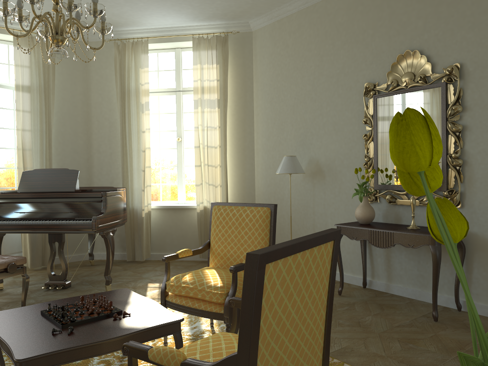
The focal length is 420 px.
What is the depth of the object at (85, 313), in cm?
257.8
